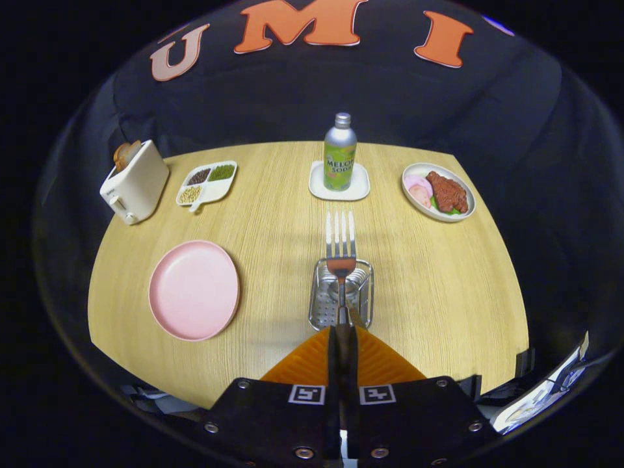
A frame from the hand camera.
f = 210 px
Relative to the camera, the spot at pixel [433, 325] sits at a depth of 27.6cm.
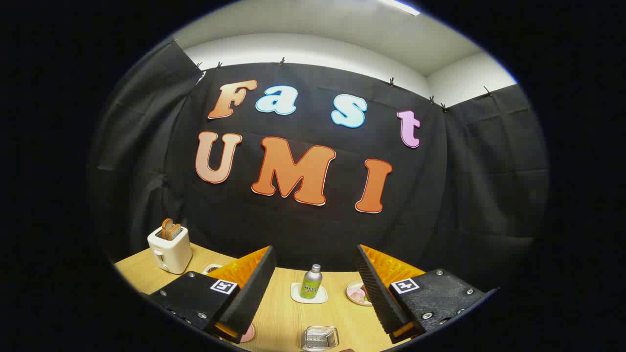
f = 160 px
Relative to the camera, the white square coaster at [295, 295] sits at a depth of 45.3cm.
